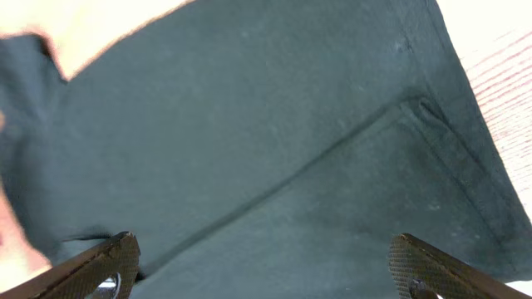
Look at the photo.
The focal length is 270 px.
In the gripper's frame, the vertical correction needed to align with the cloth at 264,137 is 0.9 in down.
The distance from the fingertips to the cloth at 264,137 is 6.4 in.
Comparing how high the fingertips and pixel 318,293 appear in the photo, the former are higher.
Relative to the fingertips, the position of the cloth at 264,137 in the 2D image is higher.
